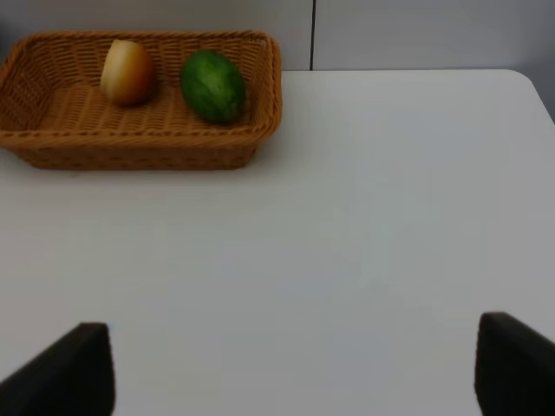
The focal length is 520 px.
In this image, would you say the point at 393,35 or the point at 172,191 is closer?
the point at 172,191

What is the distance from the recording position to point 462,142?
583 millimetres

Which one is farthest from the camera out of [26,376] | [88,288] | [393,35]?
[393,35]

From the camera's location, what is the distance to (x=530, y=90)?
0.654 m

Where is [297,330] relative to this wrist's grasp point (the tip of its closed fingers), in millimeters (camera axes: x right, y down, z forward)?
(12, 64, 298)

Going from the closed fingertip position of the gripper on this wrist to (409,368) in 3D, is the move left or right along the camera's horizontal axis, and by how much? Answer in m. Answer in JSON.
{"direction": "right", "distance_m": 0.096}

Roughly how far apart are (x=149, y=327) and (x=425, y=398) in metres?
0.217

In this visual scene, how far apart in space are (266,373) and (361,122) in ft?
1.087

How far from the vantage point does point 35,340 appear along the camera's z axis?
41.3 cm

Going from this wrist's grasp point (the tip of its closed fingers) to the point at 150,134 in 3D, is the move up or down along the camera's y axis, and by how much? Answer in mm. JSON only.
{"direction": "up", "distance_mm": 103}

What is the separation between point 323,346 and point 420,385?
7.6cm

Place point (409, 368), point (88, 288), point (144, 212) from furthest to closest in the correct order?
point (144, 212) → point (88, 288) → point (409, 368)

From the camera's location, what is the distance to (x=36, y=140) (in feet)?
1.588

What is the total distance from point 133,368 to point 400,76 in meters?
0.487

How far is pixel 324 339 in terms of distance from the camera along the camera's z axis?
16.23 inches

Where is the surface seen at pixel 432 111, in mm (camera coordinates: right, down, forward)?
(186, -119, 625)

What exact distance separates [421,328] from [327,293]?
3.15 inches

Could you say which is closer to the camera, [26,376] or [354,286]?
[26,376]

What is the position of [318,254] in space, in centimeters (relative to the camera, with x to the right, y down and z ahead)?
(3.9, 3.9, 47.2)

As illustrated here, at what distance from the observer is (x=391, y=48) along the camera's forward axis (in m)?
0.663

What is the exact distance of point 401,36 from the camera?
2.134 feet

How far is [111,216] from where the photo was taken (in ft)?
1.660

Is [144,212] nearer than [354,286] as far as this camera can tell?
No

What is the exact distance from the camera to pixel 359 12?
62.6 centimetres

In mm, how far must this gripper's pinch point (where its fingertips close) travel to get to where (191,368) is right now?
297

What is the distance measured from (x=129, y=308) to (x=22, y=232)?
0.143 meters

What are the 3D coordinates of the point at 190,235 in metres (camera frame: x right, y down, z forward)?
(-0.080, 0.022, 0.489)
